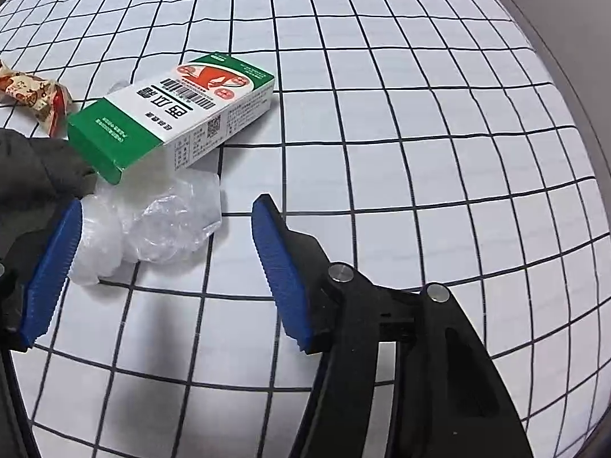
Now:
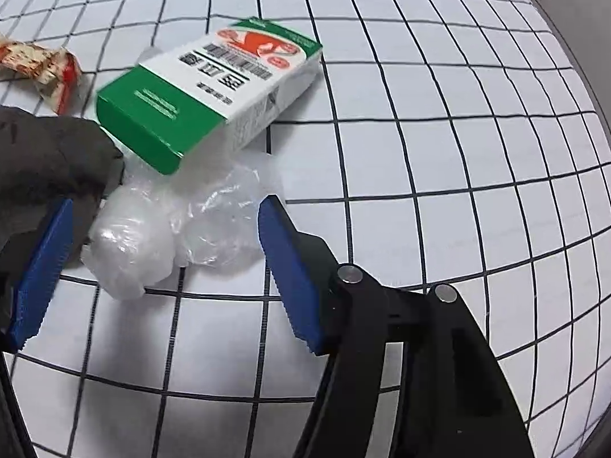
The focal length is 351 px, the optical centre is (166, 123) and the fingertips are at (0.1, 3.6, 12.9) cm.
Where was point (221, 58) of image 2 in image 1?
[173, 91]
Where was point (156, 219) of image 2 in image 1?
[107, 221]
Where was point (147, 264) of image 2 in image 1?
[98, 257]
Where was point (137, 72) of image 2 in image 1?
[101, 103]
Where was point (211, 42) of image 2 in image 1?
[169, 77]
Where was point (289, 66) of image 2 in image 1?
[233, 97]
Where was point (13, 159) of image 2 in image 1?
[7, 171]
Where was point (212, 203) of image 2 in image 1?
[151, 210]
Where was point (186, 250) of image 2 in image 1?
[133, 248]
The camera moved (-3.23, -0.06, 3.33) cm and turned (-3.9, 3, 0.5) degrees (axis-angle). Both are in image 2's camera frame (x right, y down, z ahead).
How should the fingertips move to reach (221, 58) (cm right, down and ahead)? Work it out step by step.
Match in image 1: (173, 91)
Lens distortion: small
Without the rotation = (173, 91) rotated by (3.9, -3, -0.5) degrees = (154, 67)
Disparity in x = 154 - 221 = -67 px
Pixels from centre = 154 - 166 = -12 px
Depth = (focal length * move right - pixels from centre * move ahead) / disparity = (351 * (-3.23) - (-12) * 3.33) / (-67) = (-1133.73 - (-39.96)) / (-67) = -1093.77 / (-67) = 16.3 cm
Right of the camera = (x - centre x) * depth / focal length = (221 - 166) * 16.3 / 351 = 2.6 cm
Down from the camera = (y - centre y) * depth / focal length = (58 - 123) * 16.3 / 351 = -3.0 cm
From the fingertips = (right, down, depth) - fingertips = (2.6, -3.0, 16.3) - (0.1, 3.6, 12.9) = (2.5, -6.6, 3.4) cm
Would closing now pinch that exact spot? no
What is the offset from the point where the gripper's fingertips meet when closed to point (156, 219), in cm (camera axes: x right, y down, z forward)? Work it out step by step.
Match in image 1: (107, 221)
Lens distortion: small
Without the rotation = (107, 221) rotated by (3.9, -3, -0.5) degrees = (90, 197)
Disparity in x = 90 - 156 = -66 px
Pixels from centre = 90 - 166 = -76 px
Depth = (focal length * move right - pixels from centre * move ahead) / disparity = (351 * (-3.23) - (-76) * 3.33) / (-66) = (-1133.73 - (-253.08)) / (-66) = -880.65 / (-66) = 13.3 cm
Right of the camera = (x - centre x) * depth / focal length = (156 - 166) * 13.3 / 351 = -0.4 cm
Down from the camera = (y - centre y) * depth / focal length = (219 - 123) * 13.3 / 351 = 3.6 cm
From the fingertips = (right, down, depth) - fingertips = (-0.4, 3.6, 13.3) - (0.1, 3.6, 12.9) = (-0.5, 0.0, 0.4) cm
Would closing now pinch that exact spot? yes
